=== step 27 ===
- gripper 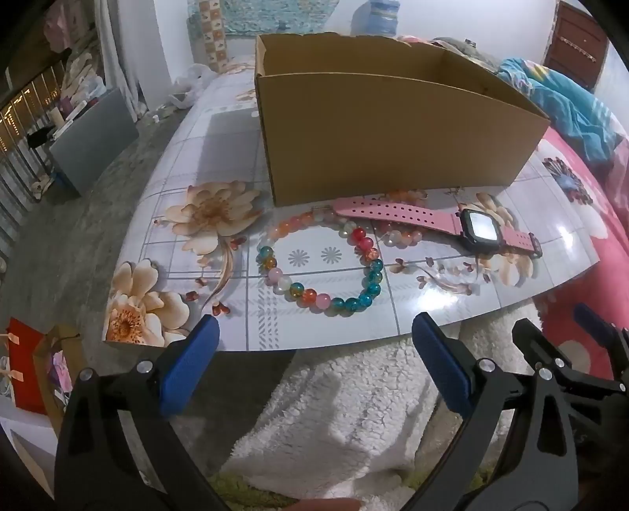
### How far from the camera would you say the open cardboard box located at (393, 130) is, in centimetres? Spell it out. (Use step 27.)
fifteen centimetres

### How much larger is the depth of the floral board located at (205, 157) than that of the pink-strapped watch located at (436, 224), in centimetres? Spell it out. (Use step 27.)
five centimetres

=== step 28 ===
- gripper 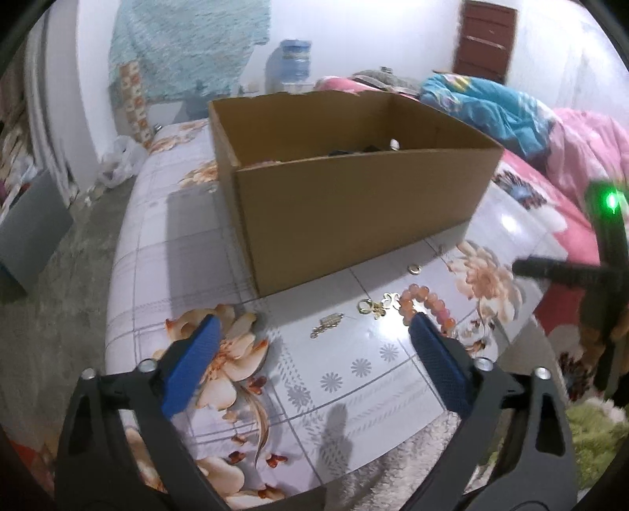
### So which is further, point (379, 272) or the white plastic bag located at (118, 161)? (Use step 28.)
the white plastic bag located at (118, 161)

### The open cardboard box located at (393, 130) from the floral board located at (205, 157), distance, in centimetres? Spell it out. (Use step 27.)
twenty centimetres

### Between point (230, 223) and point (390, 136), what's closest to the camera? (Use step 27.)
point (390, 136)

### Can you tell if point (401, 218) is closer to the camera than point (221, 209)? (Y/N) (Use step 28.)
Y

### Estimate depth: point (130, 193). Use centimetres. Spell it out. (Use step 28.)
one hundred seven centimetres

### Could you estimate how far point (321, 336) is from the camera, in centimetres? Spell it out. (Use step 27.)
fifteen centimetres

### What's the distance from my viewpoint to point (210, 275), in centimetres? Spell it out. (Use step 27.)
seventeen centimetres

